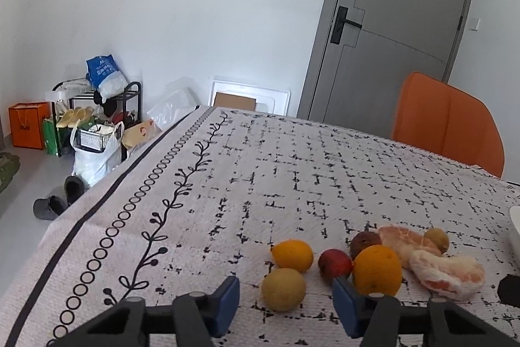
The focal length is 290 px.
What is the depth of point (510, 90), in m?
0.96
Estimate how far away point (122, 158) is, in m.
1.41
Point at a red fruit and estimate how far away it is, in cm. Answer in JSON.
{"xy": [334, 262], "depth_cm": 18.8}
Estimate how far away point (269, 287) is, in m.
0.16
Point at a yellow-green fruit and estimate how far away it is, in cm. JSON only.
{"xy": [282, 288], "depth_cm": 15.9}
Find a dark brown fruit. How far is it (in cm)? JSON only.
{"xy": [366, 237], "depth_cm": 21.6}
